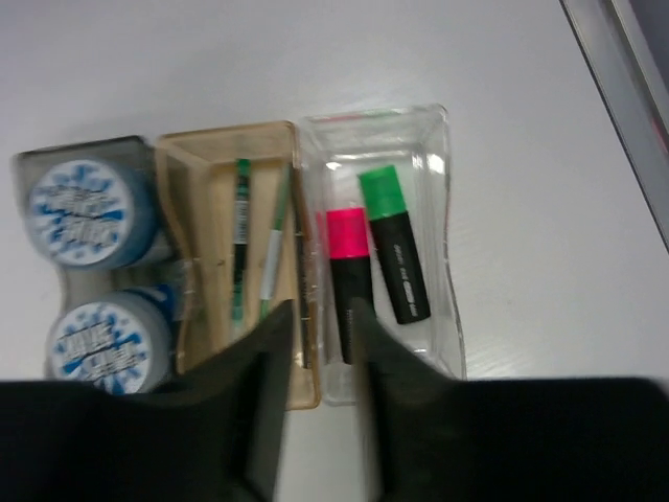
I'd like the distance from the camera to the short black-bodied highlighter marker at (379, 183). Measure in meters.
0.27 meters
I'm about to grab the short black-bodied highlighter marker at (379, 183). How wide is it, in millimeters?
25 millimeters
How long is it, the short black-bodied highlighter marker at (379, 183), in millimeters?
104 millimeters
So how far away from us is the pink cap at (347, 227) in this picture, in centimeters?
27 centimeters
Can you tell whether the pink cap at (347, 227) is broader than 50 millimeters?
no
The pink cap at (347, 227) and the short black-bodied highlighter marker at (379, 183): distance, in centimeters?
4 centimeters
